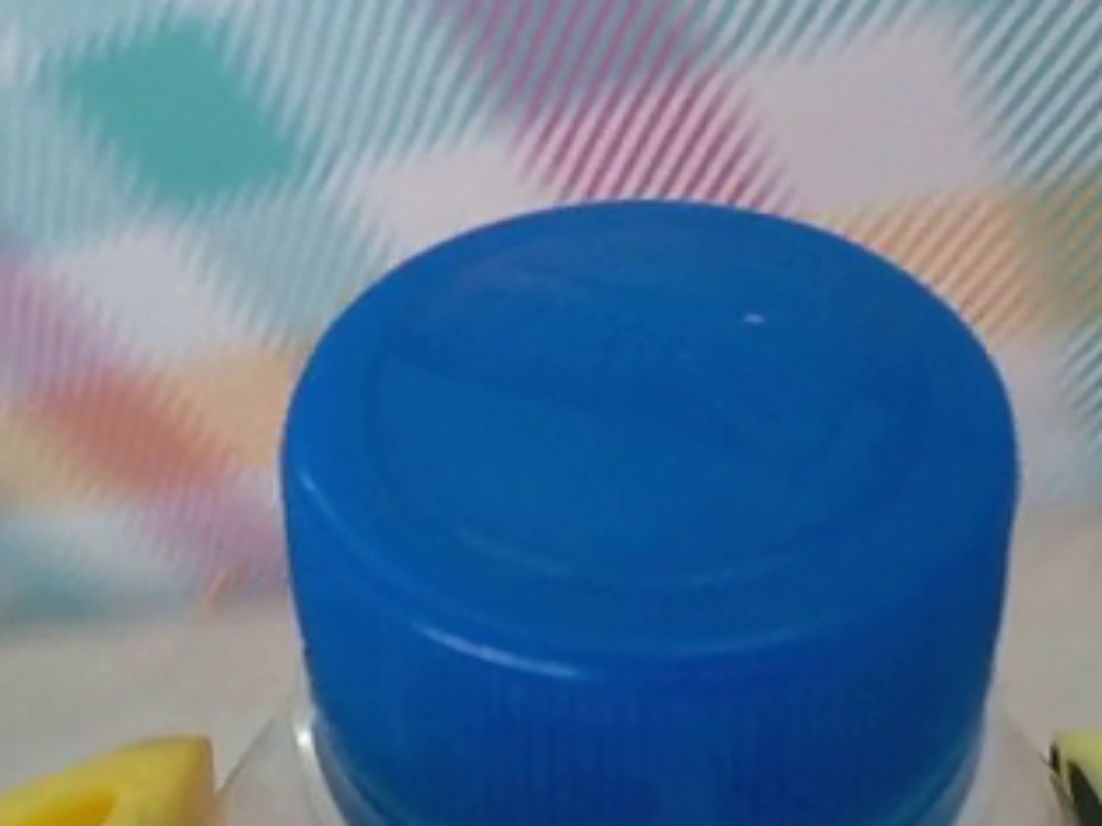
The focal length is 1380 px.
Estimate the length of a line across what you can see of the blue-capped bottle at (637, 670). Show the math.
Physical size ≈ 3.8 cm
Edge pixels: (306, 670), (991, 670)
Size in pixels = 991 - 306 = 685 px
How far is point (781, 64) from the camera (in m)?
0.501
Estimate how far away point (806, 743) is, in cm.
6.8
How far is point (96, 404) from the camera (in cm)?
72.6
